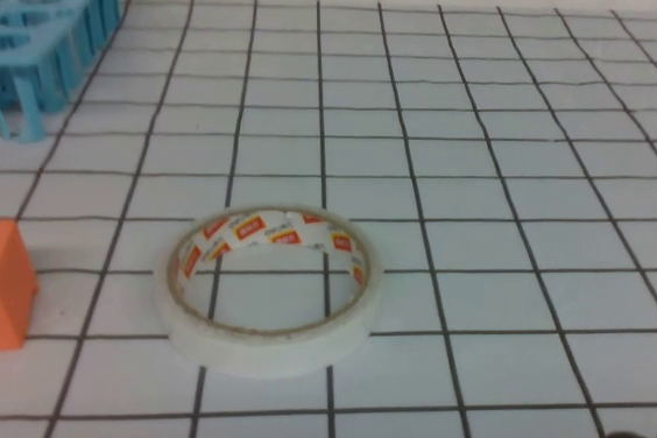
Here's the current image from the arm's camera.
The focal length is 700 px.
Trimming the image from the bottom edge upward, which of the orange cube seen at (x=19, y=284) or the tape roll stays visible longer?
The orange cube
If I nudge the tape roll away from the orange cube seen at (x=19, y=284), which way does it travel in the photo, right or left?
Right
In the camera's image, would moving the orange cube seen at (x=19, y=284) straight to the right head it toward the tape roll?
Yes
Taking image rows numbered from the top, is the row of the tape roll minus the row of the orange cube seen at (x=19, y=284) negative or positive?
Positive
